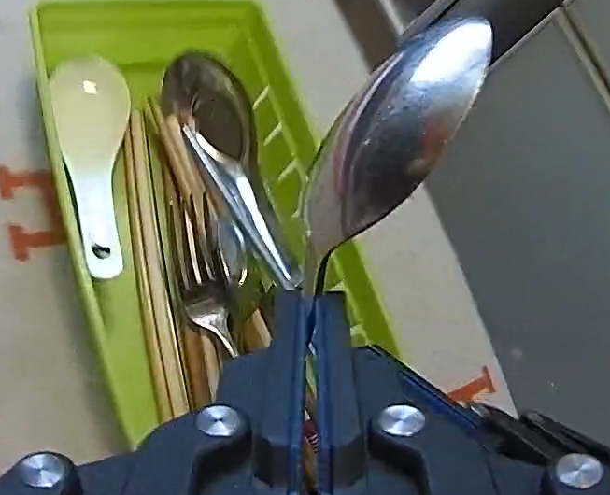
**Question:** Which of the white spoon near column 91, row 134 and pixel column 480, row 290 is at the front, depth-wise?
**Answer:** the white spoon near column 91, row 134

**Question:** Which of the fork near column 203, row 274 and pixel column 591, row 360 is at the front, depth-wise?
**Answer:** the fork near column 203, row 274

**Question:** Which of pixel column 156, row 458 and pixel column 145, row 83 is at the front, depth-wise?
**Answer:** pixel column 156, row 458

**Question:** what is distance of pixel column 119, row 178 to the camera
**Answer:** 25.4 cm

